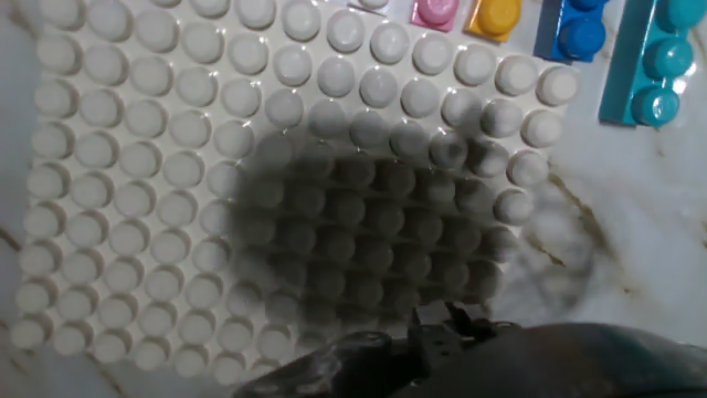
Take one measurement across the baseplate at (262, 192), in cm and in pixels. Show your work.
Physical size ≈ 37.6 cm
Endpoints: (31, 172), (529, 215)
Size in pixels = √((529 − 31)² + (215 − 172)²) = 500 px
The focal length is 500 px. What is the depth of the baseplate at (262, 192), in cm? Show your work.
Depth = focal length × physical size ÷ size in pixels = 500 × 37.6 ÷ 500 = 37.6 cm
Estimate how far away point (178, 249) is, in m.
0.39
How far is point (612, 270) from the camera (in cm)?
44.7
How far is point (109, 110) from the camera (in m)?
0.36
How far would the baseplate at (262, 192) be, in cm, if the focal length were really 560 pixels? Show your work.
Depth = focal length × physical size ÷ size in pixels = 560 × 37.6 ÷ 500 = 42.1 cm
